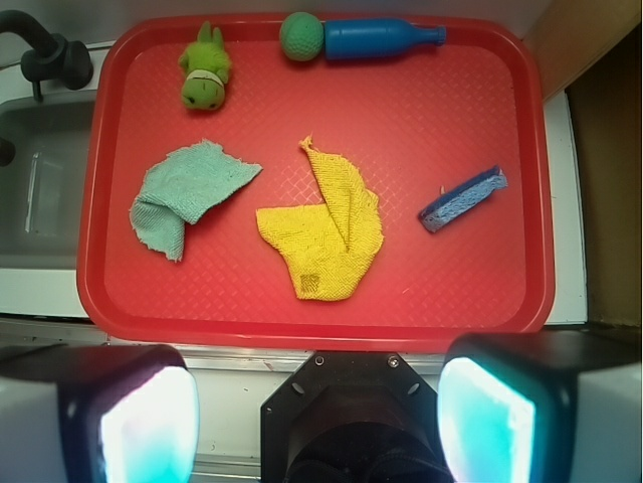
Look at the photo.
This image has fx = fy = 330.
sensor-to-yellow cloth seen at [327, 230] distance (inches):
11
the plush toy seen at [204, 77] range from camera (inches):
11
the sponge seen at [461, 200] camera depth (inches):
10
the spot at pixel [575, 43] distance from viewpoint (inches):
9
the spot at pixel [471, 212] range from camera (inches):
11
the spot at pixel [558, 15]–the yellow cloth seen at [327, 230] distance (inches):
10
dist the plush toy seen at [204, 77] to the spot at pixel [471, 212] (inches):
10
the spot at pixel [558, 15] depth (from camera) (inches):
10
